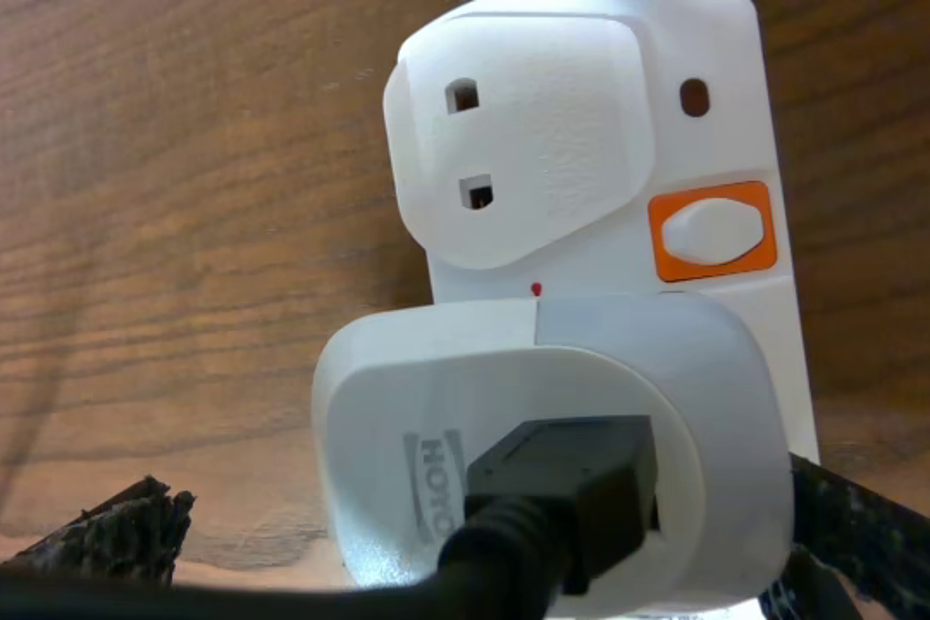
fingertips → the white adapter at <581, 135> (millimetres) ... 70
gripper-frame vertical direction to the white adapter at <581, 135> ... up
